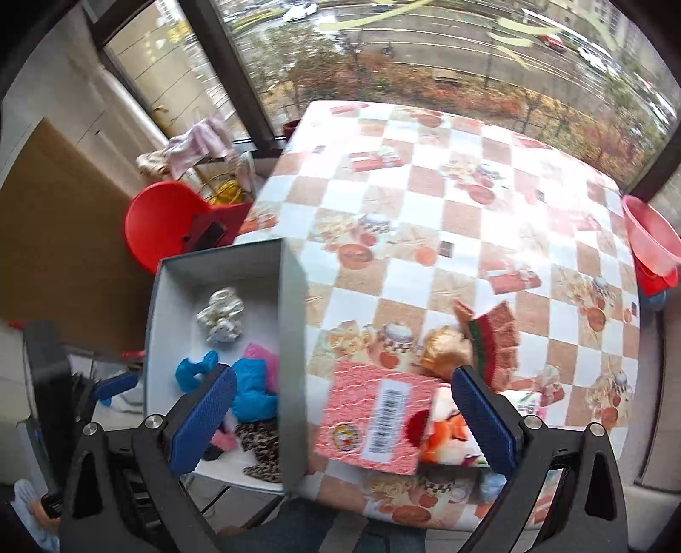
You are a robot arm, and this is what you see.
Operator: which is deeper the surface at <151, 385> or the surface at <182, 349>
Answer in a sentence.
Robot: The surface at <182, 349> lies farther out.
Operator: what depth is the surface at <423, 246> at
Roughly is fine. Answer in a sentence.
Robot: I'd say 358mm.
Operator: Guess how far the surface at <245, 434> is from the lens. Roughly is fine. Tell me briefly.
Robot: 267mm from the camera.
Operator: What's the distance from my viewpoint to the surface at <187, 263>? Roughly is fine. Tell me briefly.
Robot: Roughly 323mm.
Operator: If you stretched a string from the surface at <187, 263> straight to the surface at <182, 349>, how long would it be? Roughly is fine. Answer in a sentence.
Robot: They're about 135mm apart.
Operator: I want to know how far the surface at <453, 147> is from the surface at <256, 269>. Roughly is fine. Tell me briefly.
Robot: Best guess: 407mm.
